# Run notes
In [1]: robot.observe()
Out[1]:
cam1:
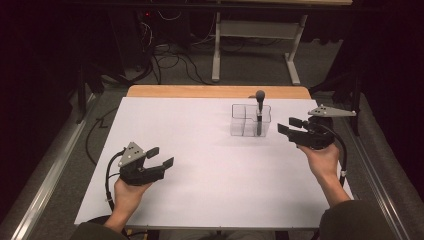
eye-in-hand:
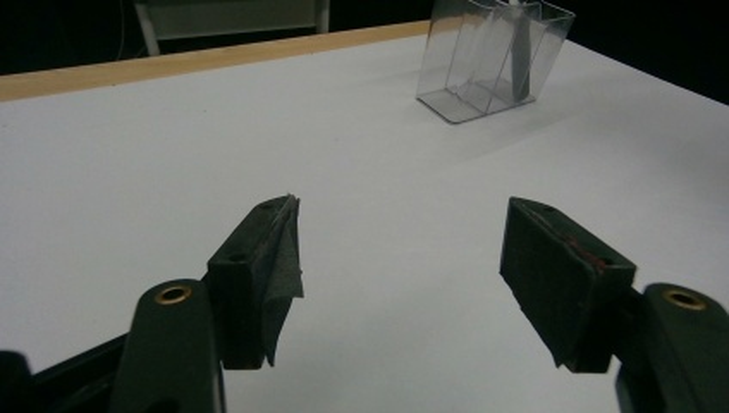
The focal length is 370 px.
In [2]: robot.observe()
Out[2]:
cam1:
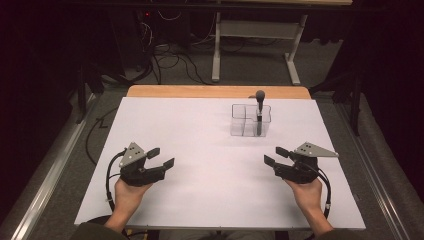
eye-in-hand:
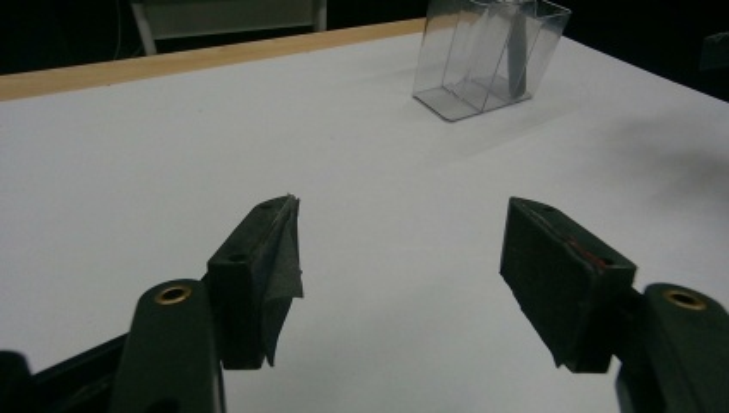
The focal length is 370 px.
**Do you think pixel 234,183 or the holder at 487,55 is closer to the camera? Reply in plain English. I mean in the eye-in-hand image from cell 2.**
Pixel 234,183 is in front.

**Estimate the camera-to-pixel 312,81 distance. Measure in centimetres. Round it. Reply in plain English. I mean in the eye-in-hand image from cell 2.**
Roughly 38 cm.

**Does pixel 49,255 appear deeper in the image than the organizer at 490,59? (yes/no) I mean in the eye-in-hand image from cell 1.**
no

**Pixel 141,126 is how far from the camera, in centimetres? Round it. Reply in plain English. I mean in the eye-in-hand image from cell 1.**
Roughly 29 cm from the viewpoint.

